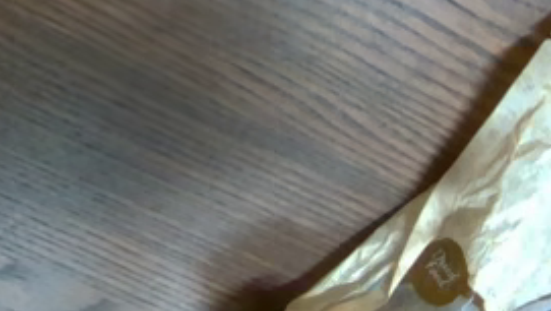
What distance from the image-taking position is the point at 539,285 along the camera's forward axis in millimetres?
246

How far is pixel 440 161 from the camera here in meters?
0.25

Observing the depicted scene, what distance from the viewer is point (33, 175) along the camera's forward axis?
24.0 centimetres

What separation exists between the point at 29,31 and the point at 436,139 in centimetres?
15.2

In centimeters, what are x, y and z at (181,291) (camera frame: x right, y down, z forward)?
(-3.7, 5.3, 26.3)

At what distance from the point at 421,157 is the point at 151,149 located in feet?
0.33

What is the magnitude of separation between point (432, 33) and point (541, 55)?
0.04 metres

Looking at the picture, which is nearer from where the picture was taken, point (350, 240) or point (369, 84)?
point (369, 84)

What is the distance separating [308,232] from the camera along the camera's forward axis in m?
0.26

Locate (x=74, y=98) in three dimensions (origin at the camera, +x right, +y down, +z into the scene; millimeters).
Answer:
(-72, -20, 231)

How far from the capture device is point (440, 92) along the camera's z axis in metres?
0.24

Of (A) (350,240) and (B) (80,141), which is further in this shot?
(A) (350,240)

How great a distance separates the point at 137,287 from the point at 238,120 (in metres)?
0.08

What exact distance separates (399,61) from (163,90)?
8.4 cm

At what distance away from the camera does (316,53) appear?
23.4cm

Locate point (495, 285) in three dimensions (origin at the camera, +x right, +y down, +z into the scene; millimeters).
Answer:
(76, 45, 242)

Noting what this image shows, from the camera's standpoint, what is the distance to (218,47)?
22.9 cm

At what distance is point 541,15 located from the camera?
9.34 inches

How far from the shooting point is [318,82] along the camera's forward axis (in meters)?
0.24

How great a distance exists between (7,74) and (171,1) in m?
0.06
